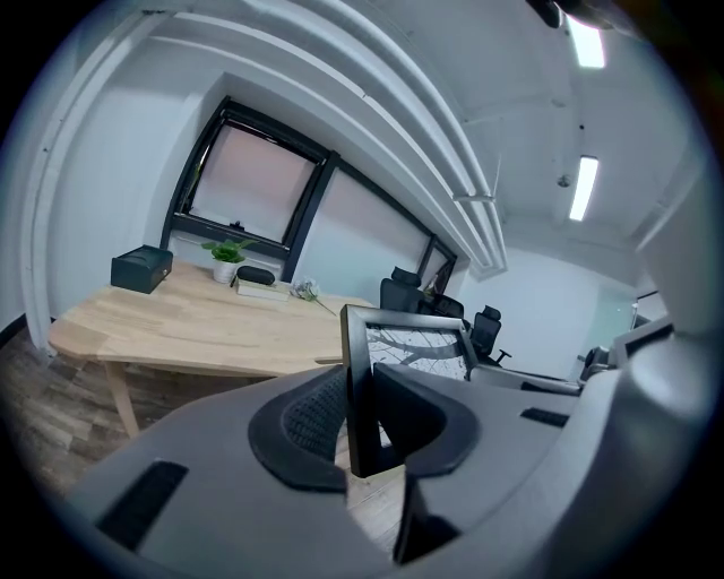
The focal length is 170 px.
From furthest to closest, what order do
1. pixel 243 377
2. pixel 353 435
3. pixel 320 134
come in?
pixel 320 134 → pixel 243 377 → pixel 353 435

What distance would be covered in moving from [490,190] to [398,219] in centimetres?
97.3

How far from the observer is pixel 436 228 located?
2.016 meters

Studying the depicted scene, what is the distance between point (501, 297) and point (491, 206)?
2.347m

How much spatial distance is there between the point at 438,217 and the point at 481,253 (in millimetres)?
1602

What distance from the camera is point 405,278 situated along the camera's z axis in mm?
1717

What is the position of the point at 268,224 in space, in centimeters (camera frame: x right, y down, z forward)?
(-72.2, -48.2, 120.7)

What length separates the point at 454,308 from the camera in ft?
4.394

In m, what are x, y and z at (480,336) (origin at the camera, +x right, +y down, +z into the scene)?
(1.772, 0.755, 2.180)

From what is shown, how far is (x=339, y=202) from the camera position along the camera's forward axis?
4.575 ft

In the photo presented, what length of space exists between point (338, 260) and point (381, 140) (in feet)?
3.533

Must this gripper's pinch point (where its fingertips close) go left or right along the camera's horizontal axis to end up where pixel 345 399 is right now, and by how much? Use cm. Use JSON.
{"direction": "left", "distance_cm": 1.8}

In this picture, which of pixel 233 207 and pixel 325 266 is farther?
pixel 325 266

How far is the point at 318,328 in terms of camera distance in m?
0.600

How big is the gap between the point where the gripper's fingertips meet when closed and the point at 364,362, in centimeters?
0.7

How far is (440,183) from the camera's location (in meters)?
1.389

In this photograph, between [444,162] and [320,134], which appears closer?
[320,134]

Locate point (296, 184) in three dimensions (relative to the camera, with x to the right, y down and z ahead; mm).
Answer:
(-503, -798, 1191)

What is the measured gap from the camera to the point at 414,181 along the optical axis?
54.19 inches

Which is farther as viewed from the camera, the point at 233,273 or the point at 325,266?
the point at 325,266

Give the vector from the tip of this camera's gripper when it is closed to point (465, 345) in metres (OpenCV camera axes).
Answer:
(0.098, 0.007, 0.042)

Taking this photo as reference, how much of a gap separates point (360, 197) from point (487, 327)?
248.4 centimetres

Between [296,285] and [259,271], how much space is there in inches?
8.25

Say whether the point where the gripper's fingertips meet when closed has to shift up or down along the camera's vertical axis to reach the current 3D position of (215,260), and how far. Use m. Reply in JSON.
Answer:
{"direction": "up", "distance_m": 0.158}

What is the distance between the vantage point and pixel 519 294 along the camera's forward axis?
2579mm

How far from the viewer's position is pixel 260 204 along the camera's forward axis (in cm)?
111.3

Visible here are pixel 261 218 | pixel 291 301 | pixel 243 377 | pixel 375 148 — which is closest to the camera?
pixel 243 377
